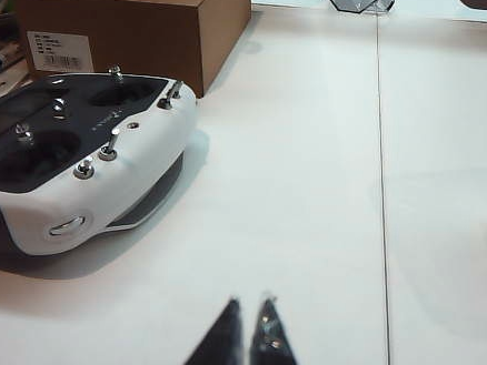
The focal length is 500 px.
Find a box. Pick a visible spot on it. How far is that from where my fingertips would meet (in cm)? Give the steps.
Where the fingertips would meet: at (252, 319), depth ≈ 9.5 cm
Box: at (177, 33), depth ≈ 45.4 cm
Ahead = object depth − fingertip depth = 45.4 − 9.5 = 35.9 cm
Right of the fingertips ≈ -10.3 cm
Down from the fingertips ≈ -11.4 cm
Straight-line distance = √(ahead² + right² + down²) = √(35.9² + (-10.3)² + (-11.4)²) = 39.0 cm
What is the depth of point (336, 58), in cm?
58.5
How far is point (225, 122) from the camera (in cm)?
44.8
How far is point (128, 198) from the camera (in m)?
0.297
